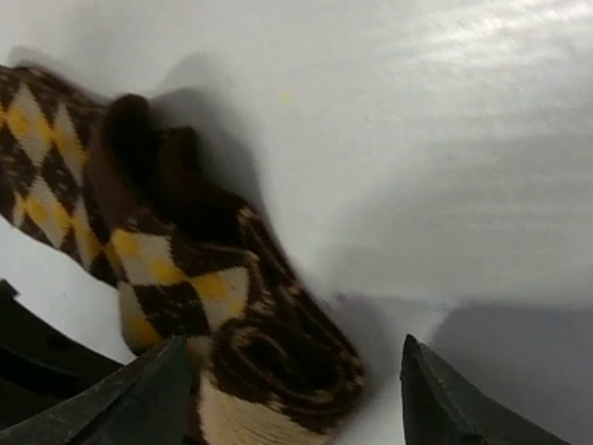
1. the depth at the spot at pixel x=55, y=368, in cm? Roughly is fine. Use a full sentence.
In this image, the depth of the spot at pixel x=55, y=368 is roughly 21 cm.
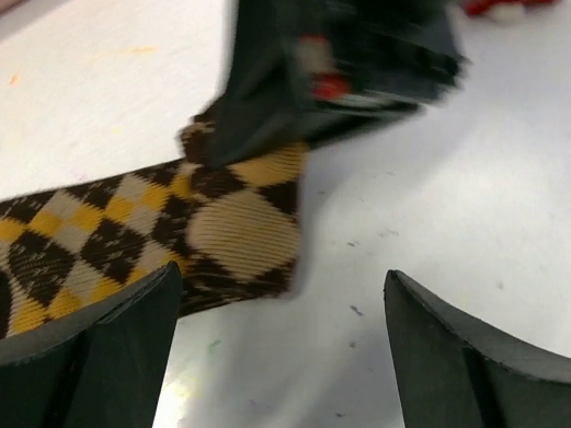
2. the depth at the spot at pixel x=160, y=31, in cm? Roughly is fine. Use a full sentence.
In this image, the depth of the spot at pixel x=160, y=31 is roughly 26 cm.
